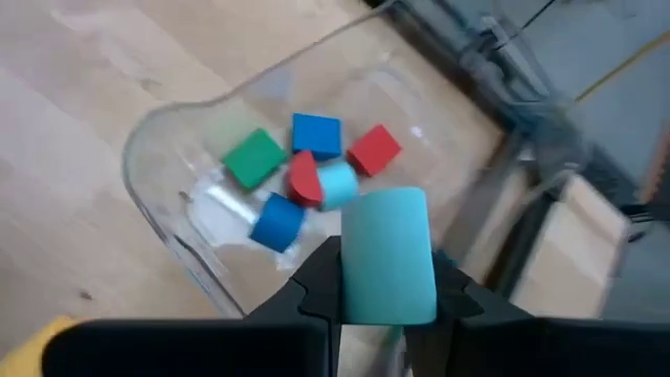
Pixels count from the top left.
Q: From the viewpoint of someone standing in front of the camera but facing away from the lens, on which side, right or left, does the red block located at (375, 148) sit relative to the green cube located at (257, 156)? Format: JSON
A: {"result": "right"}
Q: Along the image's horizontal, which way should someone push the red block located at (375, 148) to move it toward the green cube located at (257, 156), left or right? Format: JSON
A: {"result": "left"}
